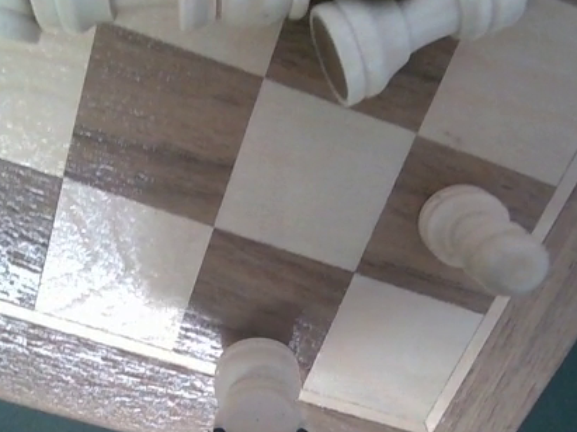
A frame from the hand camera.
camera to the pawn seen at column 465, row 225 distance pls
approximately 97mm
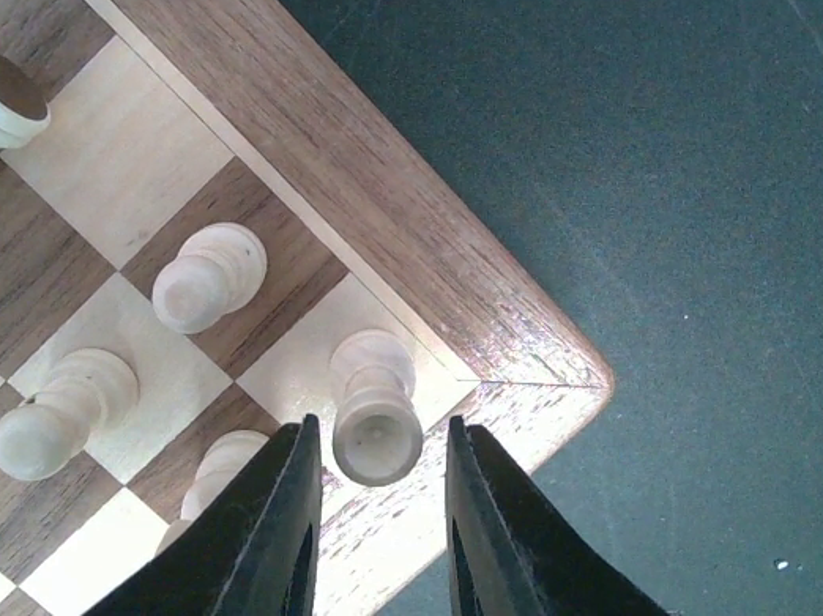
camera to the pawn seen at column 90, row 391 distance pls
approximately 105mm
